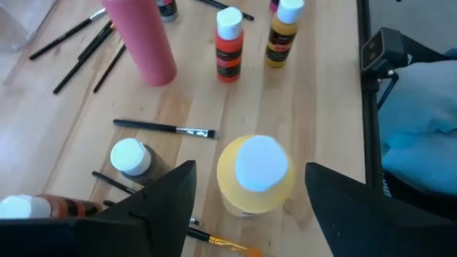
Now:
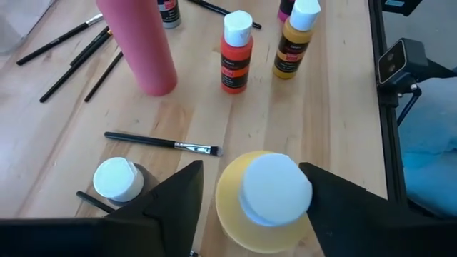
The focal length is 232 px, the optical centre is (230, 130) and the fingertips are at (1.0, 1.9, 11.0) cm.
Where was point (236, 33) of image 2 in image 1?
[228, 28]
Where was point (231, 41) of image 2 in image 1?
[224, 35]
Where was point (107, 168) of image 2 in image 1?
[121, 146]
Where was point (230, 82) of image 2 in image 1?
[224, 72]
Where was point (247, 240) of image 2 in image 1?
[242, 203]
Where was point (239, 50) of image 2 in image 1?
[231, 43]
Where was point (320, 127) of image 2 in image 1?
[307, 112]
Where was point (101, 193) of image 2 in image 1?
[117, 167]
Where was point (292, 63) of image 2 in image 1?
[281, 52]
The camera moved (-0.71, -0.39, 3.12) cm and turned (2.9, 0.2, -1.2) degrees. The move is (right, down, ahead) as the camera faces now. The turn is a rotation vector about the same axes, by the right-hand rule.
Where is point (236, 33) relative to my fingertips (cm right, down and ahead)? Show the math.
Same point in image 1: (228, 28)
Lens distortion: small
Corrected for the turn = (228, 28) rotated by (-2.9, -0.2, 1.2) degrees = (229, 42)
Disparity in y = 42 − 33 = 9 px, too small to triangulate
Estimated depth ≈ 21.4 cm
Right of the camera = (x − centre x) × depth ÷ focal length = (236 − 230) × 21.4 ÷ 232 = 0.6 cm
Down from the camera = (y − centre y) × depth ÷ focal length = (33 − 130) × 21.4 ÷ 232 = -8.9 cm
Offset = (right, down, depth) − fingertips = (0.6, -8.9, 21.4) − (1.0, 1.9, 11.0) = (-0.4, -10.8, 10.4) cm
Between the fingers? no
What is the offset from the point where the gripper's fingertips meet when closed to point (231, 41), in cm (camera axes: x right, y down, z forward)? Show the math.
Same point in image 1: (224, 35)
Lens distortion: small
Corrected for the turn = (224, 35) rotated by (-2.9, -0.2, 1.2) degrees = (225, 48)
Disparity in y = 48 − 41 = 7 px, too small to triangulate
Estimated depth ≈ 22.2 cm
Right of the camera = (x − centre x) × depth ÷ focal length = (231 − 230) × 22.2 ÷ 232 = 0.1 cm
Down from the camera = (y − centre y) × depth ÷ focal length = (41 − 130) × 22.2 ÷ 232 = -8.5 cm
Offset = (right, down, depth) − fingertips = (0.1, -8.5, 22.2) − (1.0, 1.9, 11.0) = (-0.9, -10.4, 11.2) cm
Between the fingers? no
